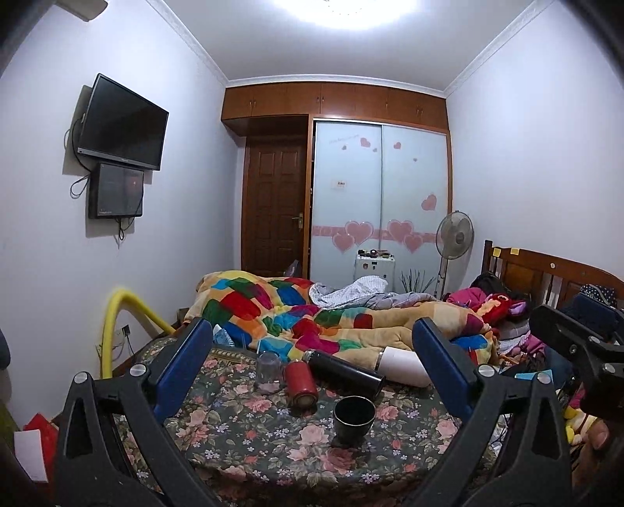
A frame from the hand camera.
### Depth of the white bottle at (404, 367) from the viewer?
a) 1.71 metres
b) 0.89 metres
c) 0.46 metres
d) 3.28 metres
c) 0.46 metres

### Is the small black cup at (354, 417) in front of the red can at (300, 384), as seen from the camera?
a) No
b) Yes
b) Yes

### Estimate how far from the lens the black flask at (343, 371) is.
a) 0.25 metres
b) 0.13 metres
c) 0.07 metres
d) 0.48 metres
d) 0.48 metres

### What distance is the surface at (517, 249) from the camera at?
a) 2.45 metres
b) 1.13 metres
b) 1.13 metres

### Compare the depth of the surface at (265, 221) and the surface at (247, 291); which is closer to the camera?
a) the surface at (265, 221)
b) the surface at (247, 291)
b) the surface at (247, 291)

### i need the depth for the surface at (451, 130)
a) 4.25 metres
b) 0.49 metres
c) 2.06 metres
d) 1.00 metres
c) 2.06 metres

